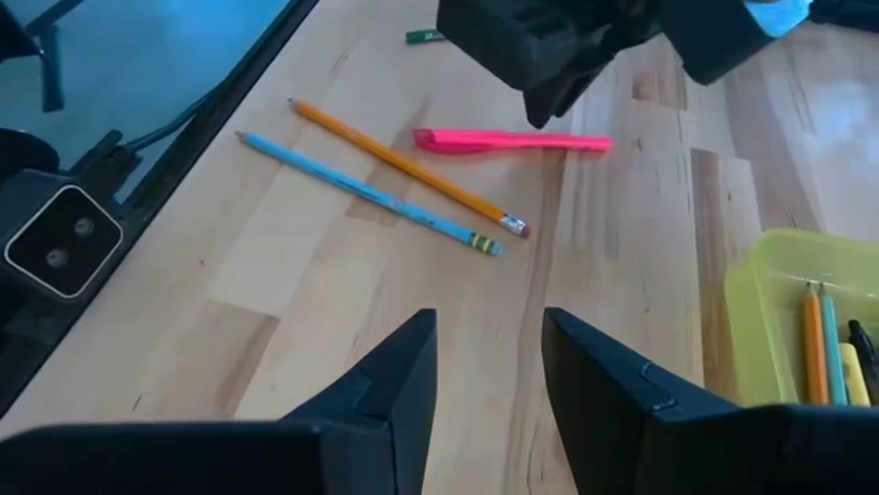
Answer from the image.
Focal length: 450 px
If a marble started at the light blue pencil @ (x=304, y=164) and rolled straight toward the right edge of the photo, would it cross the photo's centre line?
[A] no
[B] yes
B
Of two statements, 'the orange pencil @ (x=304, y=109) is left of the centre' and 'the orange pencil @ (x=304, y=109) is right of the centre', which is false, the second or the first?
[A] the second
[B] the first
A
